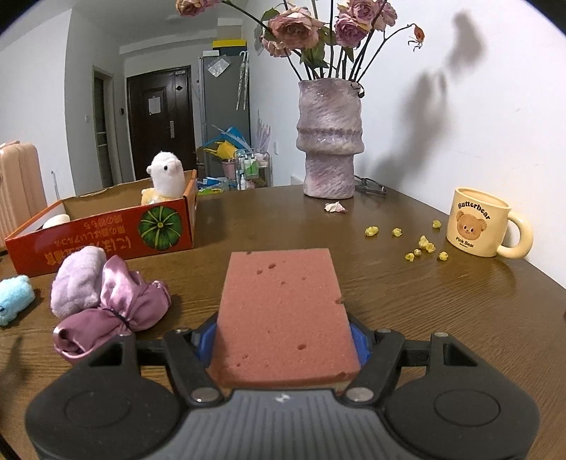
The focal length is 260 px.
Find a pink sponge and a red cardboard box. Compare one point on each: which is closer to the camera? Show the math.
Pink sponge: pixel (283, 328), depth ~ 11.7 cm
Red cardboard box: pixel (109, 219), depth ~ 27.4 cm
Comparison: 11.7 < 27.4
Answer: pink sponge
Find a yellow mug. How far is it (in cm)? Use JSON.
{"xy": [478, 219], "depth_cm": 27.4}
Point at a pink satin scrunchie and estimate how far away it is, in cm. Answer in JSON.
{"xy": [132, 305], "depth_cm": 17.5}
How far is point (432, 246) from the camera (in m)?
0.303
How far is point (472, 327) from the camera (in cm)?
18.5
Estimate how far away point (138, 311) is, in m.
0.180
